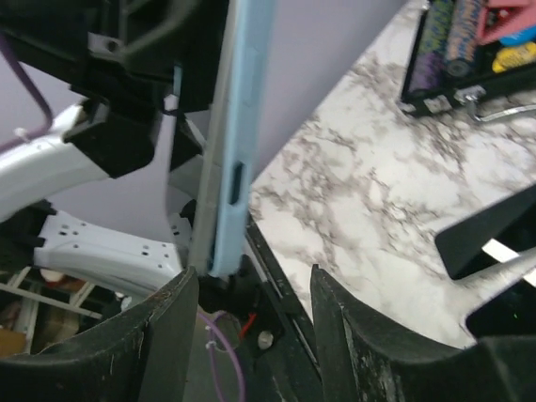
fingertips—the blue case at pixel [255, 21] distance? Roughly 91 mm
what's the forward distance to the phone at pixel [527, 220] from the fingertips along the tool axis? Roughly 166 mm
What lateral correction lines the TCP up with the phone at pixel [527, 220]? Right 273 mm
